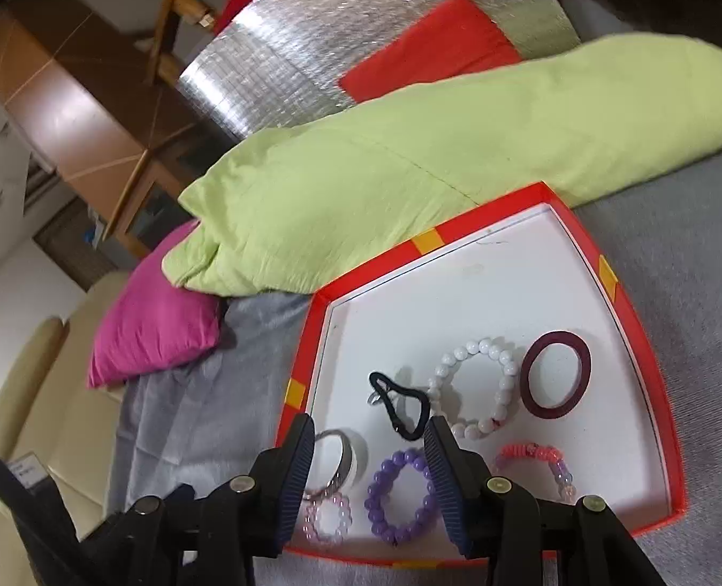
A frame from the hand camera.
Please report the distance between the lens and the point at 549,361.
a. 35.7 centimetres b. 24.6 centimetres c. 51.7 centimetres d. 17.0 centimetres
d
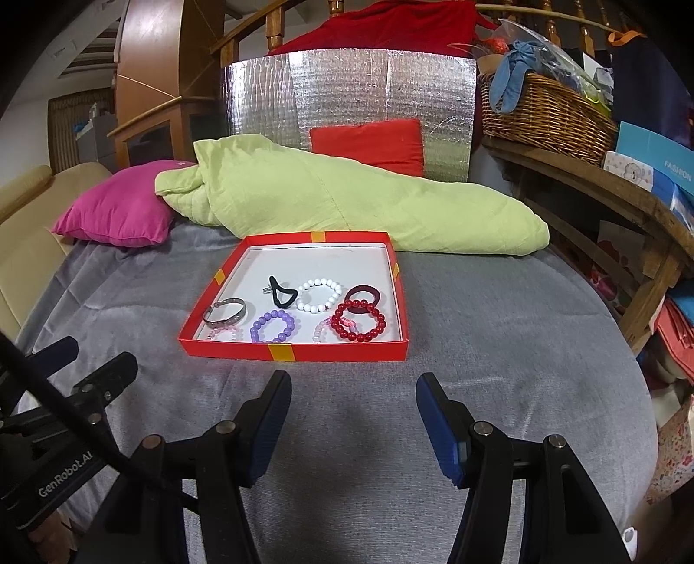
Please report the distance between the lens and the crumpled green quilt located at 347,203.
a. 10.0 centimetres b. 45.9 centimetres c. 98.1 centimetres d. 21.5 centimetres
b
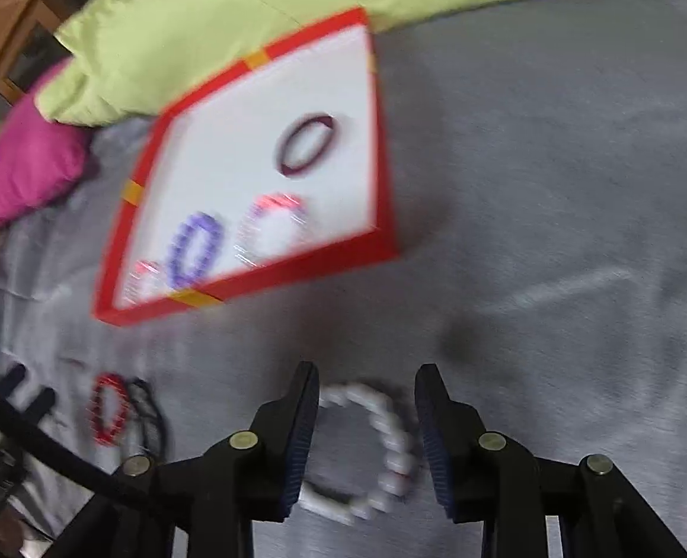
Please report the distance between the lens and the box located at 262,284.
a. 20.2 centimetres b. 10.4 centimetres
a
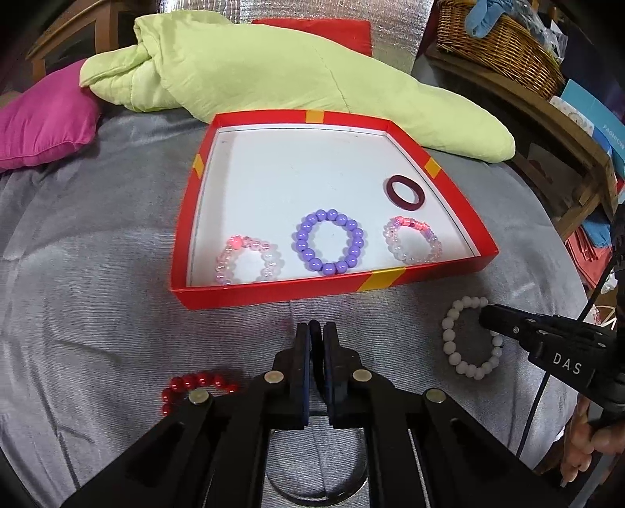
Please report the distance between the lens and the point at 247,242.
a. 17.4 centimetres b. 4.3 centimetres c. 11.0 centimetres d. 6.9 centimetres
a
